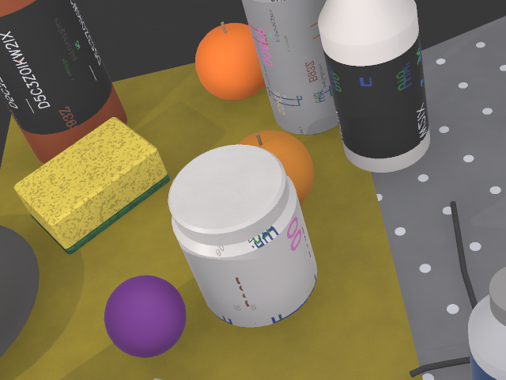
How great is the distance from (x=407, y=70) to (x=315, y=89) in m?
0.09

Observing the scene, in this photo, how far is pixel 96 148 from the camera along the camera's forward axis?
2.161 ft

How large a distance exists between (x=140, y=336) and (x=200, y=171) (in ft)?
0.36

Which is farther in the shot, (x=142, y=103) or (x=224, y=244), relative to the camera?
(x=142, y=103)

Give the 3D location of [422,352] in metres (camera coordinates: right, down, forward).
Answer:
(0.105, 0.101, 0.512)

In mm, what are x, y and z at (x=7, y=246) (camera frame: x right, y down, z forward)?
(-189, 43, 634)

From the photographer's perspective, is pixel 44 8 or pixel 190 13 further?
pixel 190 13

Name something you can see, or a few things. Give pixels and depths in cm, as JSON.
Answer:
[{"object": "jar", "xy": [243, 234], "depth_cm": 48.4}]

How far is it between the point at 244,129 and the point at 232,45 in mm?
70

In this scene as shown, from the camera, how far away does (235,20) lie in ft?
6.78

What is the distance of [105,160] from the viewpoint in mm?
646

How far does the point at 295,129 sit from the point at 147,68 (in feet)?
4.61

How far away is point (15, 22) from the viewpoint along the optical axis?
1.986 feet

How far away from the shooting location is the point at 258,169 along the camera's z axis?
50.8 cm

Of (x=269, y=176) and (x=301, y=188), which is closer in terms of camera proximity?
(x=269, y=176)

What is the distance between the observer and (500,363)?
16.00 inches

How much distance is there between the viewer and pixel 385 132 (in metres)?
0.59

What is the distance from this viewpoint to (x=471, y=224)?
571 mm
